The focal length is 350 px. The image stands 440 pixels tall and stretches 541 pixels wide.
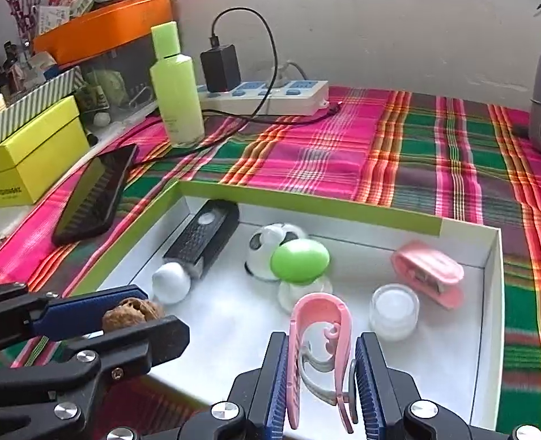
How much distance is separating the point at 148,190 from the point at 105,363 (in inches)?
10.46

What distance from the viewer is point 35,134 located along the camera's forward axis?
39.5 centimetres

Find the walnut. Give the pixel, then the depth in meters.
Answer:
(132, 313), 0.134 meters

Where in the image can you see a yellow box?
(22,160)

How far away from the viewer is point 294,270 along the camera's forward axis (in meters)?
0.186

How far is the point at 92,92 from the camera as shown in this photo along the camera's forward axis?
22.20 inches

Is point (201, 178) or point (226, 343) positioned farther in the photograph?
point (201, 178)

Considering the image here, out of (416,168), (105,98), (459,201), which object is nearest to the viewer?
(459,201)

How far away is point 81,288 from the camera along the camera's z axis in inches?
7.95

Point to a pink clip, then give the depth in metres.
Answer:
(322, 350), 0.112 metres

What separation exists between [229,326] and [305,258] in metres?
0.062

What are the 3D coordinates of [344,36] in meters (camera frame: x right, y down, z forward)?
(0.115, -0.317, 0.529)

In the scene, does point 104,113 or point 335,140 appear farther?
point 104,113

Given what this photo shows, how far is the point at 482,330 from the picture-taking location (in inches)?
6.31

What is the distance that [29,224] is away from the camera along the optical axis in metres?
0.363

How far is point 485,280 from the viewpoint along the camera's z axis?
18.1 cm

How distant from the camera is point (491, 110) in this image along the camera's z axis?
1.296 ft

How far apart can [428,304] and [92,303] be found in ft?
0.591

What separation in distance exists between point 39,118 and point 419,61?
58.4 centimetres

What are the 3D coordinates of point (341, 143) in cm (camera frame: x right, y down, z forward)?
(7.3, -8.2, 35.7)
